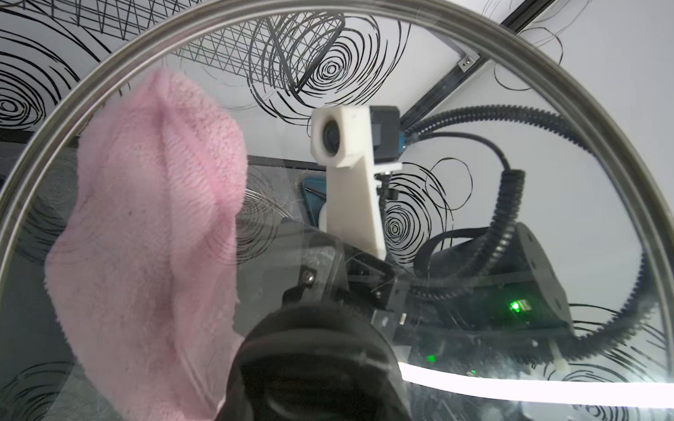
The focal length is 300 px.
Work out how far the surface at column 549, row 284 is from the camera's viewpoint. -> 18.9 centimetres
Work out how far the surface at column 14, row 218 is from the camera's viewpoint. -> 11.7 centimetres
Work out how far the surface at column 440, row 60 is from the camera's viewpoint. -> 67.9 centimetres
Work out how far the surface at column 449, row 220 is from the camera's viewpoint. -> 76.3 centimetres
Work out how far the surface at column 370, row 54 is from the camera's viewpoint. -> 58.4 centimetres
Work out how far the surface at column 187, row 199 is from the camera's viewpoint. -> 11.6 centimetres
